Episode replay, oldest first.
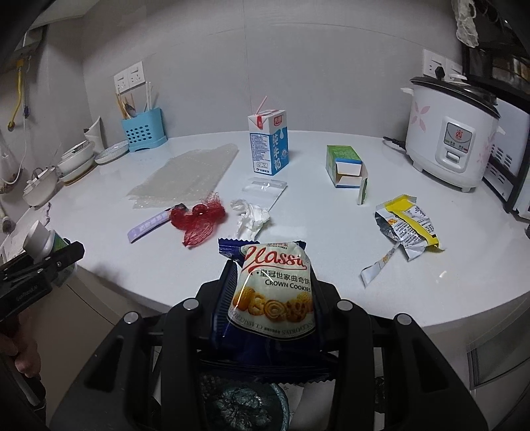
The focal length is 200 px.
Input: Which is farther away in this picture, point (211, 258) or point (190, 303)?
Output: point (211, 258)
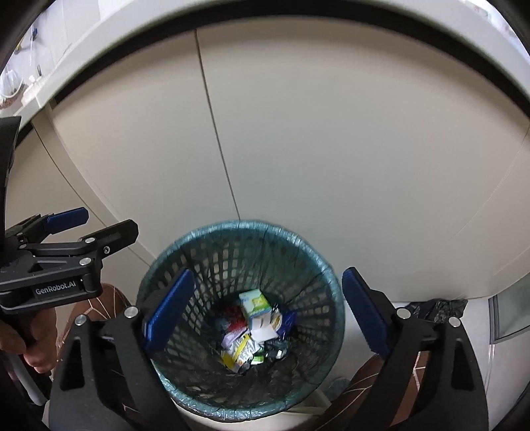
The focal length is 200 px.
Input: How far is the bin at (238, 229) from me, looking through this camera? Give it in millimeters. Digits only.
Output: 316
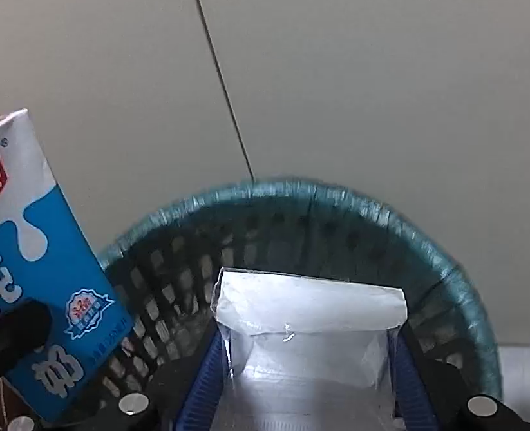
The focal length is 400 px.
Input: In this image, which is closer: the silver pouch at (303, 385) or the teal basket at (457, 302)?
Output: silver pouch
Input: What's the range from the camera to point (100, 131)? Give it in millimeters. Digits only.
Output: 300
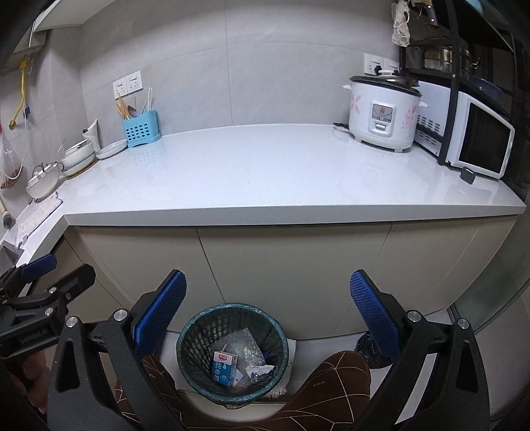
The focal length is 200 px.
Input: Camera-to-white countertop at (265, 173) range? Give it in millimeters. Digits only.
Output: 410
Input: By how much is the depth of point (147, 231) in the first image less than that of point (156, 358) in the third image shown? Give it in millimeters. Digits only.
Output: 65
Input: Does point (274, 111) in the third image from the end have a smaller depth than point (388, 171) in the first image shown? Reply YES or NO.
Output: YES
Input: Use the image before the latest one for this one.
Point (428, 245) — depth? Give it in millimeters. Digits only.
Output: 236
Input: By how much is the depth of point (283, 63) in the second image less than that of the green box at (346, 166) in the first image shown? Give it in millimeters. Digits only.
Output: 156
